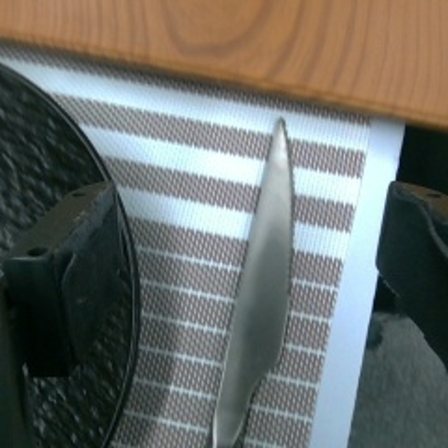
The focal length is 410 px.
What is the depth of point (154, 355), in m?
0.17
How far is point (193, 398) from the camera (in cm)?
17.0
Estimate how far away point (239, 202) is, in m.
0.17
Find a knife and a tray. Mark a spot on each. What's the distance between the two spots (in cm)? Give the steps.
Knife: pixel (262, 294), depth ≈ 16.4 cm
Tray: pixel (432, 62), depth ≈ 16.7 cm
Difference across the image ≈ 11.9 cm
Depth difference = 16.7 − 16.4 = 0.3 cm
Straight-line distance = √(difference across the image² + depth difference²) = √(11.9² + 0.3²) = 11.9 cm
